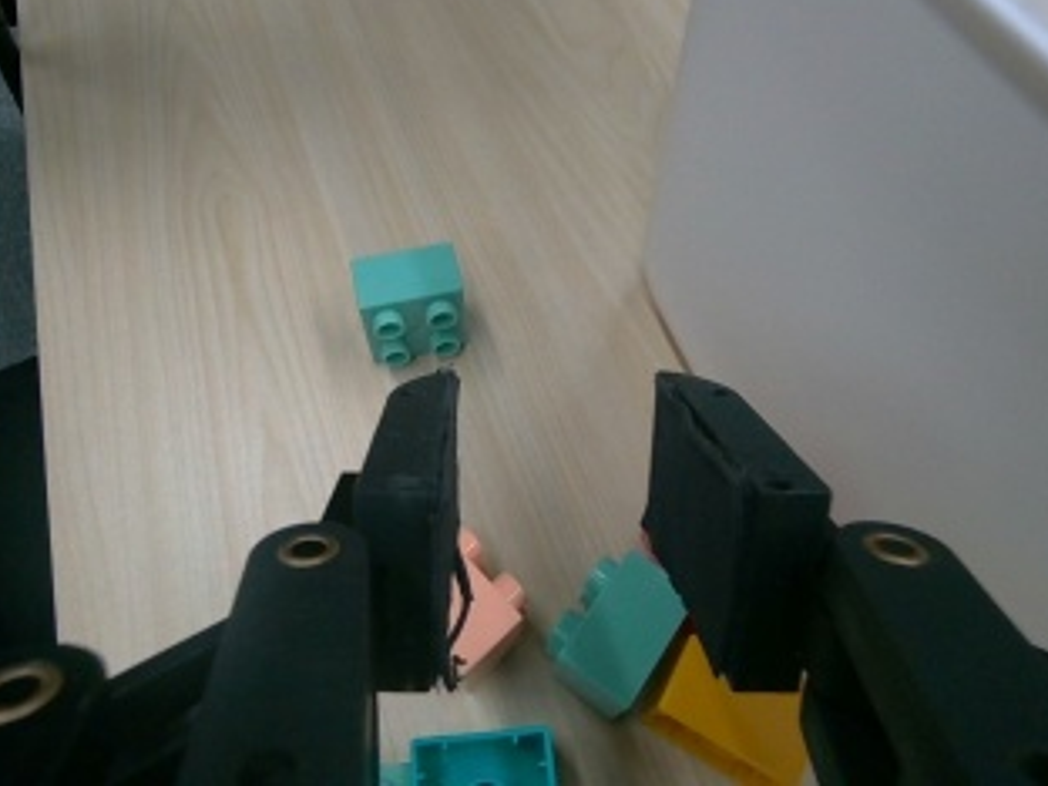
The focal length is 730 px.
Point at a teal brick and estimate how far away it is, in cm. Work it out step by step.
Pixel: (408, 280)
Edges: (403, 253), (420, 352)
Span in pixels = √((420 − 403)² + (352 − 253)²) = 100 px
Real span ≈ 3.2 cm
Depth = focal length × real span ÷ span in pixels = 730 × 3.2 ÷ 100 = 23.4 cm
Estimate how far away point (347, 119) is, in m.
0.298
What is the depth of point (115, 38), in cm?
32.6
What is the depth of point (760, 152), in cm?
15.0
